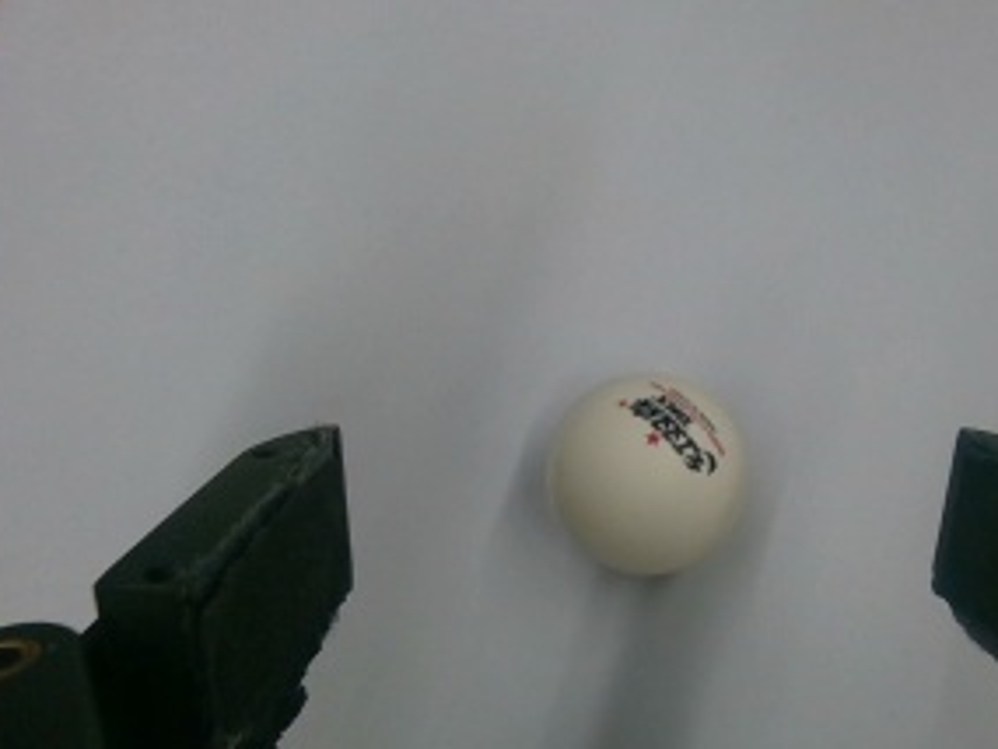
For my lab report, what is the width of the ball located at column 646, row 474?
Roughly 3.8 centimetres
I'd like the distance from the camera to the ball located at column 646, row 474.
Roughly 14.1 centimetres
